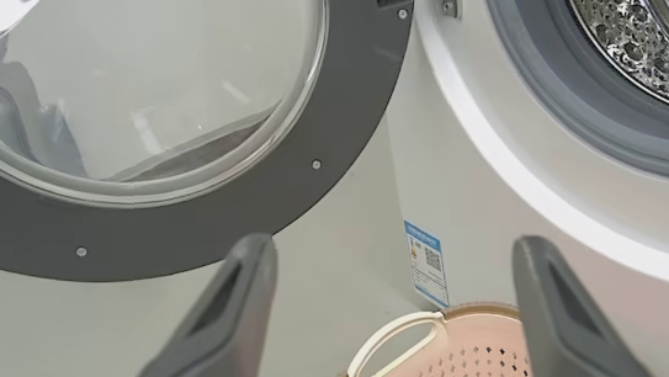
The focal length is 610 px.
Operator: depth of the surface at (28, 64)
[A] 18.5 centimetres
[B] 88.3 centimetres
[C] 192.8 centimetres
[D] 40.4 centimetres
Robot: D
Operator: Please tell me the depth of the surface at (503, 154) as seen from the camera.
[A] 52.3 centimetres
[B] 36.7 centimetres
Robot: A
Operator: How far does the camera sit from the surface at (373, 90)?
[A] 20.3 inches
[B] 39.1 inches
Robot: A
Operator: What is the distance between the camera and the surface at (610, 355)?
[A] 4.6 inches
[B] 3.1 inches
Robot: B
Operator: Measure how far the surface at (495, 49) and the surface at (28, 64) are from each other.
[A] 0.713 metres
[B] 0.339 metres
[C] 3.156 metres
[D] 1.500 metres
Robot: B
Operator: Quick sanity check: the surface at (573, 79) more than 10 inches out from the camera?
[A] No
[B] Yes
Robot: B
